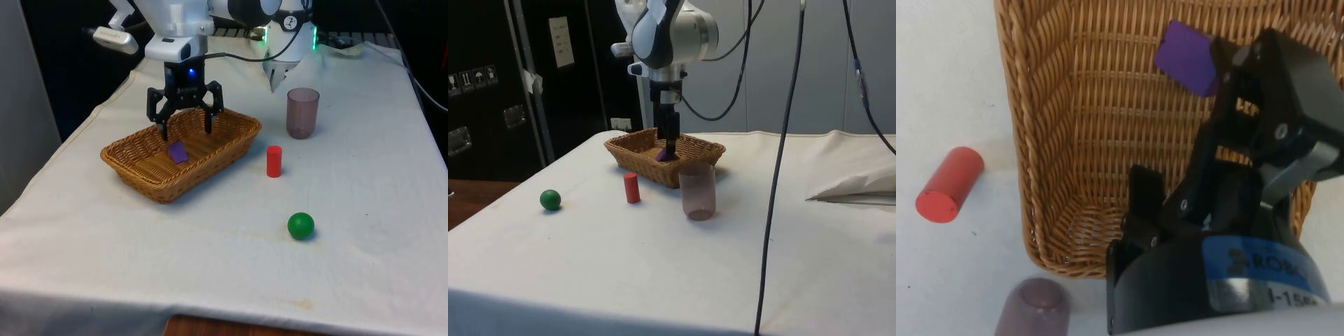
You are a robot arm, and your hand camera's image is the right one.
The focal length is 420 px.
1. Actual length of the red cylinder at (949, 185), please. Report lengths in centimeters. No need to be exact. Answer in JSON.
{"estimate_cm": 7}
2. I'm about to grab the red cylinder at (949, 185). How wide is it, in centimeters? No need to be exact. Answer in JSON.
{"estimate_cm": 3}
